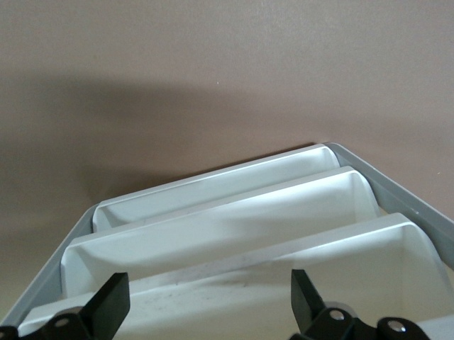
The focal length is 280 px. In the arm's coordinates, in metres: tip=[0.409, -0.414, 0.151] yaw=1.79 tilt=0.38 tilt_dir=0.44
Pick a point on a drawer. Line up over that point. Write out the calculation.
Drawer: at (234, 277)
Where the gripper would land: (211, 272)
Gap right in the picture ≈ 0.014 m
Gap up in the picture ≈ -0.003 m
Picture right, in the arm's axes = (cos(yaw), sin(yaw)) = (cos(1.79), sin(1.79)) = (-0.217, 0.976)
Picture up, in the arm's axes = (-sin(yaw), cos(yaw)) = (-0.976, -0.217)
Move = gap right * picture right + gap up * picture up = 0.014 * (-0.217, 0.976) + (-0.003) * (-0.976, -0.217) = (0.000, 0.014) m
Target = tip + move = (0.409, -0.414) + (0.000, 0.014) = (0.409, -0.400) m
Distance to move = sqrt(0.000^2 + 0.014^2) = 0.014 m
Lined up to begin with (within 0.02 m)? 0.014 < 0.02, so yes
